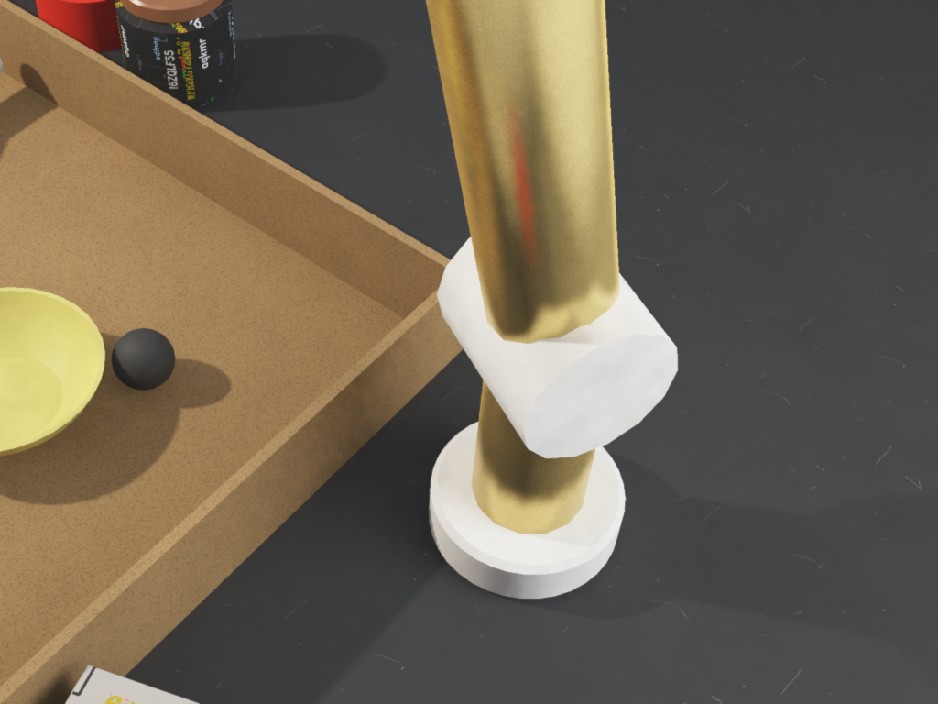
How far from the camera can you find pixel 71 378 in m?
0.85

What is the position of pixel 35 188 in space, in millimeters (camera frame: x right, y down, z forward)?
(-319, -120, 979)

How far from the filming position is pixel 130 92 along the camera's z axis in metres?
0.96

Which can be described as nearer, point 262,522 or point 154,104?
point 262,522

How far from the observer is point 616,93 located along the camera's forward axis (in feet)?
3.61

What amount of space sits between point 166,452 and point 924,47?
755mm

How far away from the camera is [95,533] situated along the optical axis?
31.17 inches

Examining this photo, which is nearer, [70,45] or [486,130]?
[486,130]

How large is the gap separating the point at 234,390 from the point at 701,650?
0.34 metres

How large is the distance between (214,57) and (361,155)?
5.31 inches

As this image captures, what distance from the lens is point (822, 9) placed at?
1198 mm

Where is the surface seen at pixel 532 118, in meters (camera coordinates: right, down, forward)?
(0.025, -0.090, 0.518)

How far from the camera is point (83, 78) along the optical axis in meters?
0.99

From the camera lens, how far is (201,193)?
3.238 ft

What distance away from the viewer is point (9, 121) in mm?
1025

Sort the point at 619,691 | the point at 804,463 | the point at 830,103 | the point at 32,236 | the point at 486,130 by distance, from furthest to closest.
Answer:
the point at 830,103
the point at 32,236
the point at 804,463
the point at 619,691
the point at 486,130

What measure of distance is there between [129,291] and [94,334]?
82 millimetres
